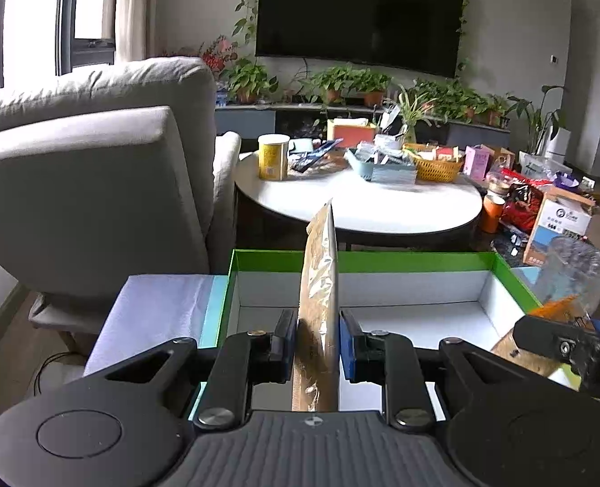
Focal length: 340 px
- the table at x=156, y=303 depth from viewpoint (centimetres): 32.9
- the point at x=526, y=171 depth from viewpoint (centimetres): 237.5
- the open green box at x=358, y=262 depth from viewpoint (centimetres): 30.6
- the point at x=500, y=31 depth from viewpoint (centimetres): 208.5
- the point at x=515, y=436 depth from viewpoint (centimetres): 4.6
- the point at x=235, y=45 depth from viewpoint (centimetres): 206.7
